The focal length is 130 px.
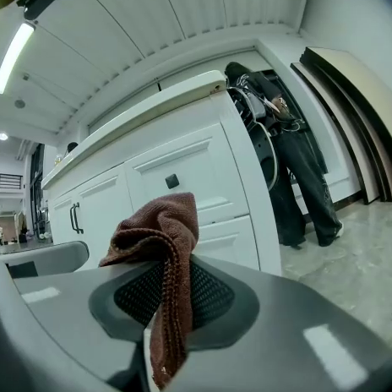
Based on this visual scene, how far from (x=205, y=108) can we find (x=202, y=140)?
3.62 inches

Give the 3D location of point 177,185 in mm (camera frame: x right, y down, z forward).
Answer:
(-42, -25, 293)

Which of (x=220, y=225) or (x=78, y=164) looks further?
(x=78, y=164)

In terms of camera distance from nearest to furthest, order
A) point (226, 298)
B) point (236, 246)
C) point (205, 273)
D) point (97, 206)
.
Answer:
1. point (226, 298)
2. point (205, 273)
3. point (236, 246)
4. point (97, 206)

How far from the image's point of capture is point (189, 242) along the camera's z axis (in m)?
0.102

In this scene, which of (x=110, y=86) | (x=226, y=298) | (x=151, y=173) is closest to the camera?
(x=226, y=298)

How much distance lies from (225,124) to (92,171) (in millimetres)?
456

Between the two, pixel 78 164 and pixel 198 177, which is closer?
pixel 198 177

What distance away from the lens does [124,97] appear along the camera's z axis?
1.687 m

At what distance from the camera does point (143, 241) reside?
0.086m

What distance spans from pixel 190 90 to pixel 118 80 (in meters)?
2.446

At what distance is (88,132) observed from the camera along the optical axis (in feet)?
6.262

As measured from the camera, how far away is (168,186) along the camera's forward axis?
11.60 inches

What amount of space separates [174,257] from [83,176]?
1.692 feet

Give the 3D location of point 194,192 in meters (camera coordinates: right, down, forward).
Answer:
(-0.003, -0.009, 0.301)

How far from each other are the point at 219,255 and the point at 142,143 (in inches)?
14.06

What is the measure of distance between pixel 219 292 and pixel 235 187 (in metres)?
0.240

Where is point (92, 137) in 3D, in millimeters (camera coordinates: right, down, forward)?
(-343, -199, 321)

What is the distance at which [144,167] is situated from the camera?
0.319 m

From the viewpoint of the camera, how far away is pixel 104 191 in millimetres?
354

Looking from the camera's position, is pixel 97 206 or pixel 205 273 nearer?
pixel 205 273

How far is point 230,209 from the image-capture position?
28.1 centimetres

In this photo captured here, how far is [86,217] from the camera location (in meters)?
0.370
